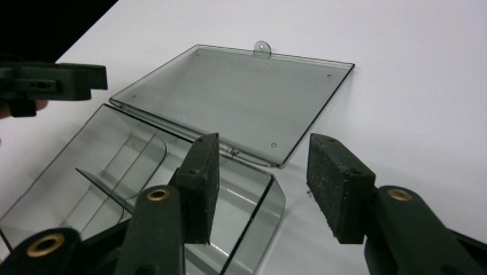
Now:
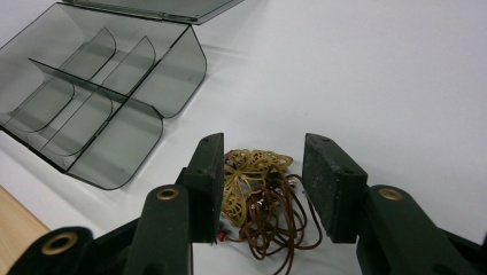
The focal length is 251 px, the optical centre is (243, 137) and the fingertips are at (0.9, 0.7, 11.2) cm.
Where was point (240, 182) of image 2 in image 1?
out of view
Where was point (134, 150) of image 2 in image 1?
out of view
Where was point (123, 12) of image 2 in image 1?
[180, 135]
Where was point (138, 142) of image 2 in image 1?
out of view
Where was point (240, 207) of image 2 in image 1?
out of view
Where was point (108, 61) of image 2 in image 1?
[158, 167]
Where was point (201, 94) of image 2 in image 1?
[280, 240]
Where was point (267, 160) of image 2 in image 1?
out of view
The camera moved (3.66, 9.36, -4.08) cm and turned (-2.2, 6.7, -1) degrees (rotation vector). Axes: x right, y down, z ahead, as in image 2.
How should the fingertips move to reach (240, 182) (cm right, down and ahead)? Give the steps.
Same point in image 1: out of view, so can't triangulate
Depth by eye ≈ 13.4 cm
Right of the camera = (x - centre x) · depth / focal length = (240 - 243) · 13.4 / 251 = -0.2 cm
Down from the camera = (y - centre y) · depth / focal length = (182 - 137) · 13.4 / 251 = 2.4 cm
Offset = (right, down, depth) - fingertips = (-0.2, 2.4, 13.4) - (0.9, 0.7, 11.2) = (-1.1, 1.7, 2.2) cm
Between the fingers? no
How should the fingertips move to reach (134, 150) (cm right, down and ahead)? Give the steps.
Same point in image 1: out of view, so can't triangulate
Depth by eye ≈ 16.7 cm
Right of the camera = (x - centre x) · depth / focal length = (134 - 243) · 16.7 / 251 = -7.3 cm
Down from the camera = (y - centre y) · depth / focal length = (150 - 137) · 16.7 / 251 = 0.9 cm
Offset = (right, down, depth) - fingertips = (-7.3, 0.9, 16.7) - (0.9, 0.7, 11.2) = (-8.2, 0.2, 5.5) cm
Between the fingers? no
